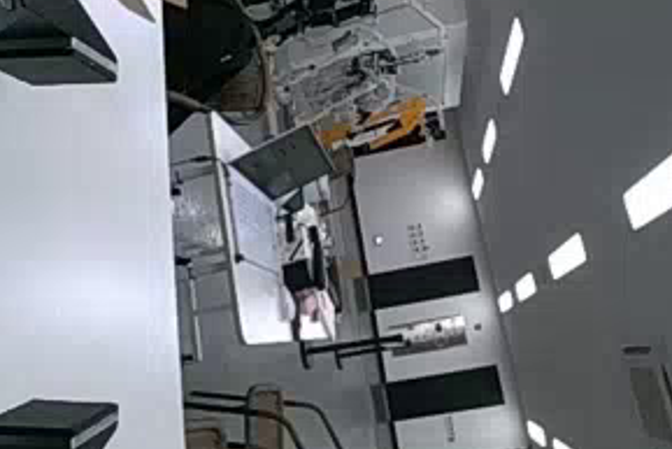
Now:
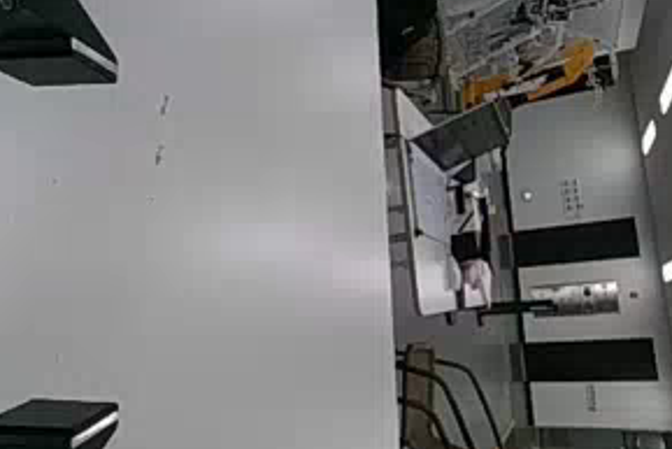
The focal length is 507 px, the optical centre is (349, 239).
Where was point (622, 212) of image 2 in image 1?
[461, 252]
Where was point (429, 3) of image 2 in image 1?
[246, 34]
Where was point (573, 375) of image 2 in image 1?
[431, 409]
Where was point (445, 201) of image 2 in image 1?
[274, 230]
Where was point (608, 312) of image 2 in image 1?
[457, 345]
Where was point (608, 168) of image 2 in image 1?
[446, 212]
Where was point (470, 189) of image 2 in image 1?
[299, 217]
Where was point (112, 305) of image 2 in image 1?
out of view
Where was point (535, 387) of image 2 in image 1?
[400, 425]
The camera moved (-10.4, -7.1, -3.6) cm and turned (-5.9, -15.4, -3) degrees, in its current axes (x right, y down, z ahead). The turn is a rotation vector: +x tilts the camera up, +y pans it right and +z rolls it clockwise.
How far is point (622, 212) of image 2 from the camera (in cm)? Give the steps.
Same point in image 1: (461, 252)
Lens distortion: small
Corrected for the turn = (461, 252) rotated by (5.9, 15.4, 3) degrees = (618, 208)
Shift in x = 618 − 622 = -4 px, too small to triangulate
Depth by eye ≈ 722.0 cm
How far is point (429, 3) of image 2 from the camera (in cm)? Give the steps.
Same point in image 1: (246, 34)
Lens distortion: small
Corrected for the turn = (246, 34) rotated by (5.9, 15.4, 3) degrees = (395, -28)
Shift in x = 395 − 429 = -34 px
Pixels from centre = 395 − 349 = 46 px
Depth = (focal length × move right − pixels from centre × move ahead) ÷ shift = (507 × (-10.4) − 46 × (-3.6)) ÷ (-34) = (-5272.8 − (-165.6)) ÷ (-34) = -5107.2 ÷ (-34) = 150.2 cm
